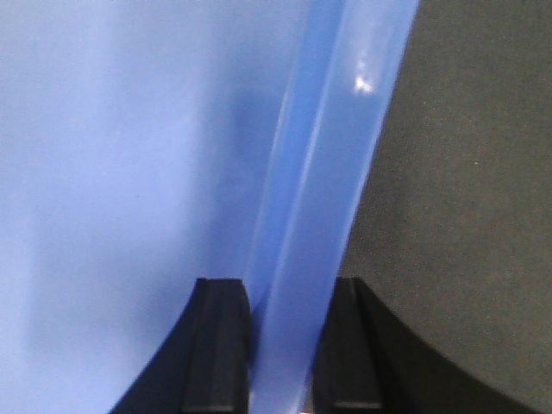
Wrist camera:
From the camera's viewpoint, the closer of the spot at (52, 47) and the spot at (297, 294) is the spot at (297, 294).
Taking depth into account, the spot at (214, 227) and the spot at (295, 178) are 6.3 centimeters apart.
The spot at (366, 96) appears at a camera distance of 9.0 centimeters.
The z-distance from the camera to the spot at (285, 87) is 14.3 centimeters.
